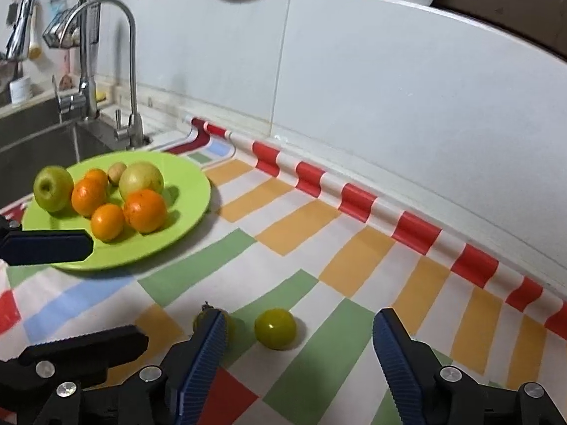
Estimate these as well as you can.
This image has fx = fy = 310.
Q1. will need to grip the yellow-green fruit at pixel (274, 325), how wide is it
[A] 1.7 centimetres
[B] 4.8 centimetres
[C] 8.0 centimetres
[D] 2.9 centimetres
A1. [D]

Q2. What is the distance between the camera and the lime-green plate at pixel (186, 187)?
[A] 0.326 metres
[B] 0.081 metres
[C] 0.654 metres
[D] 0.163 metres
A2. [A]

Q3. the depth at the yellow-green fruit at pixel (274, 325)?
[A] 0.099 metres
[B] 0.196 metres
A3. [B]

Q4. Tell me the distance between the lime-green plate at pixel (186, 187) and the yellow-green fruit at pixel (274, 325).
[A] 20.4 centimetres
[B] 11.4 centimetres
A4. [A]

